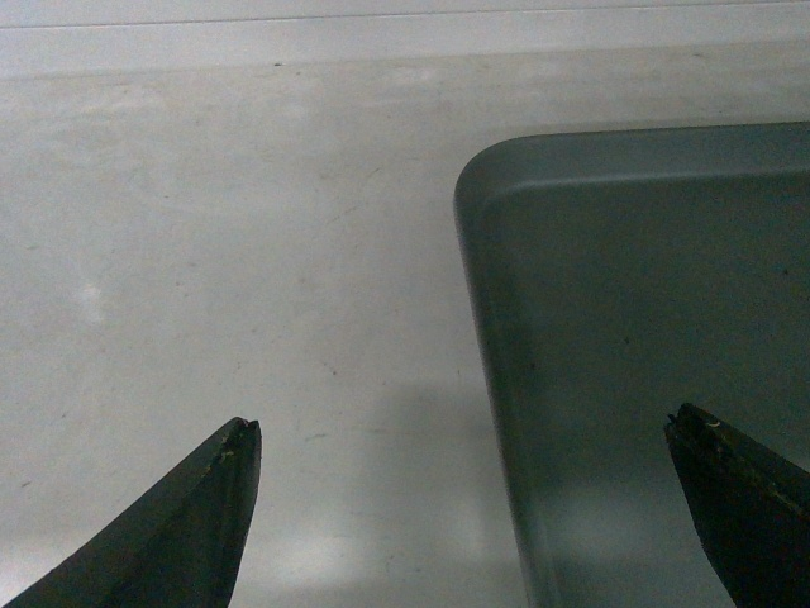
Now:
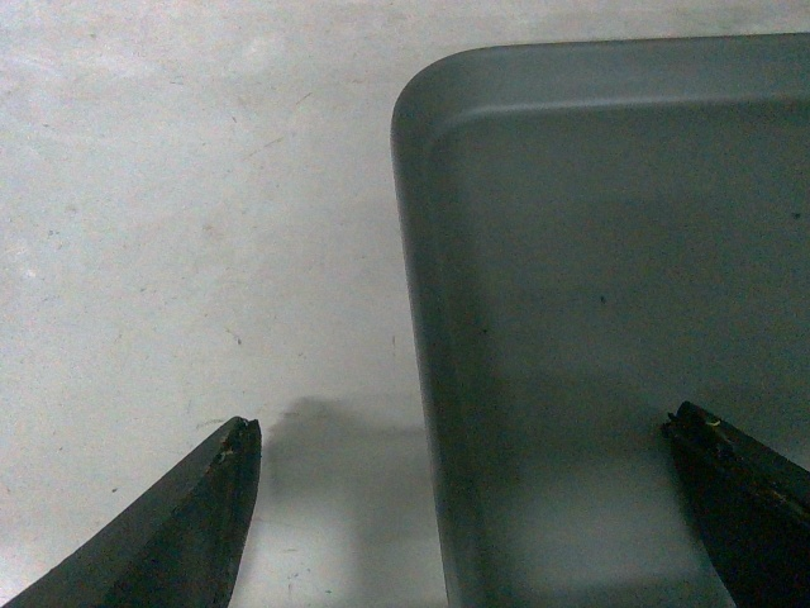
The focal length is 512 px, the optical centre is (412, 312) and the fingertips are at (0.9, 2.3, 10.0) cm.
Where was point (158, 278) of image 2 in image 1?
[266, 320]
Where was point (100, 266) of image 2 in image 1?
[219, 311]
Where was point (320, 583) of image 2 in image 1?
[411, 562]
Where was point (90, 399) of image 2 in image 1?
[219, 418]
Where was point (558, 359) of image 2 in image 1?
[593, 390]
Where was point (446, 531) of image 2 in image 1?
[513, 521]
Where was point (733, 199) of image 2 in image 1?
[729, 258]
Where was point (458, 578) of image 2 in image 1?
[526, 556]
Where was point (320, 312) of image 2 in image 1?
[398, 349]
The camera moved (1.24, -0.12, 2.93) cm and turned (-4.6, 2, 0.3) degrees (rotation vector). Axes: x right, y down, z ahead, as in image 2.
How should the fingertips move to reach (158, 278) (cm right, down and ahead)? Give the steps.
Match in image 1: (266, 320)
Lens distortion: small
Corrected for the turn = (266, 320) rotated by (4.6, -2, -0.3) degrees = (246, 280)
Disparity in x = 246 - 158 = 88 px
Pixels from centre = 246 - 412 = -166 px
Depth = (focal length * move right - pixels from centre * move ahead) / disparity = (512 * 1.24 - (-166) * 2.93) / 88 = (634.88 - (-486.38)) / 88 = 1121.26 / 88 = 12.7 cm
Right of the camera = (x - centre x) * depth / focal length = (158 - 412) * 12.7 / 512 = -6.3 cm
Down from the camera = (y - centre y) * depth / focal length = (278 - 312) * 12.7 / 512 = -0.8 cm
From the fingertips = (right, down, depth) - fingertips = (-6.3, -0.8, 12.7) - (0.9, 2.3, 10.0) = (-7.2, -3.1, 2.7) cm
Is that point where the fingertips would close? no
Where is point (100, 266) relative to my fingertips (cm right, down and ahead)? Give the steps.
Match in image 1: (219, 311)
Lens distortion: small
Corrected for the turn = (219, 311) rotated by (4.6, -2, -0.3) degrees = (198, 271)
Disparity in x = 198 - 100 = 98 px
Pixels from centre = 198 - 412 = -214 px
Depth = (focal length * move right - pixels from centre * move ahead) / disparity = (512 * 1.24 - (-214) * 2.93) / 98 = (634.88 - (-627.02)) / 98 = 1261.9 / 98 = 12.9 cm
Right of the camera = (x - centre x) * depth / focal length = (100 - 412) * 12.9 / 512 = -7.9 cm
Down from the camera = (y - centre y) * depth / focal length = (266 - 312) * 12.9 / 512 = -1.2 cm
From the fingertips = (right, down, depth) - fingertips = (-7.9, -1.2, 12.9) - (0.9, 2.3, 10.0) = (-8.8, -3.5, 2.9) cm
Is that point where the fingertips would close? no
